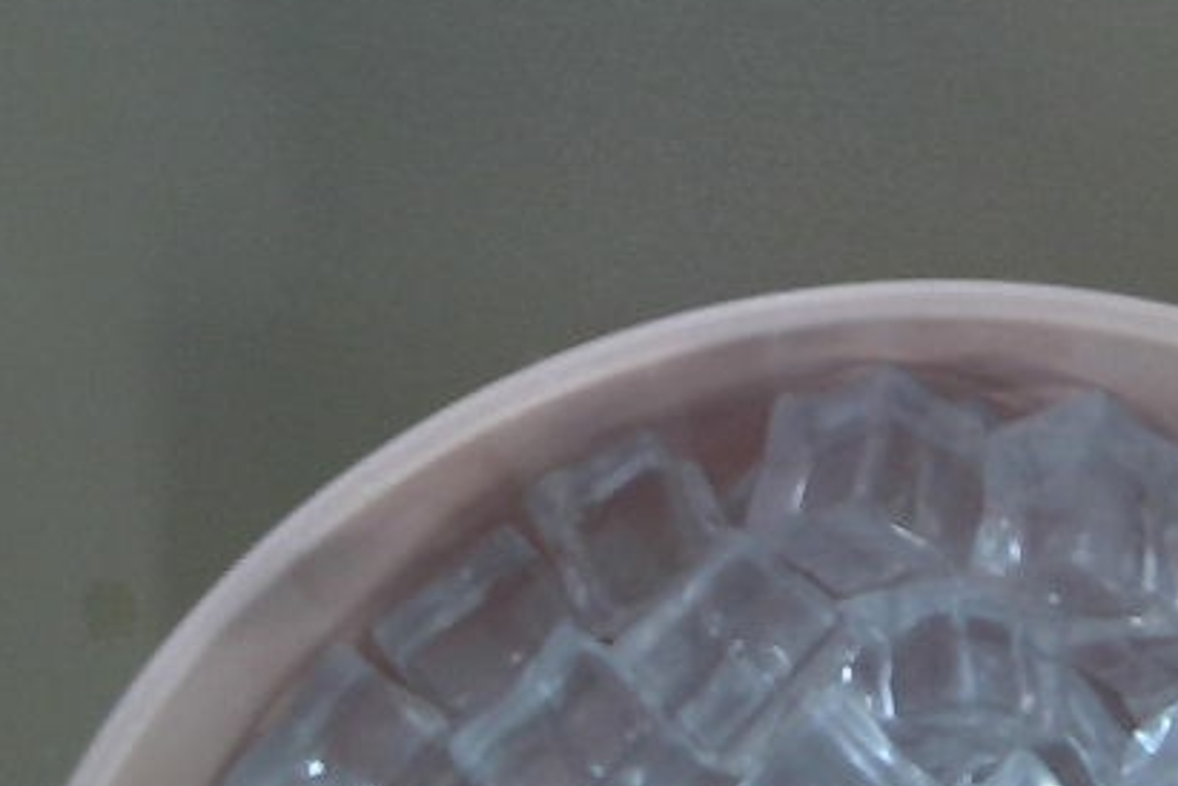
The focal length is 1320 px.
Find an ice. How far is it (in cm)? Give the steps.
Pixel: (629, 514)
Edges: (560, 565), (713, 491)
Apparent span = √((713 − 560)² + (565 − 491)²) = 170 px
Physical span ≈ 2.3 cm
Depth = focal length × physical span ÷ apparent span = 1320 × 2.3 ÷ 170 = 17.9 cm
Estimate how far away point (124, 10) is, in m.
0.23
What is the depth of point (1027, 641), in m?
0.17
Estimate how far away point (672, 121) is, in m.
0.23
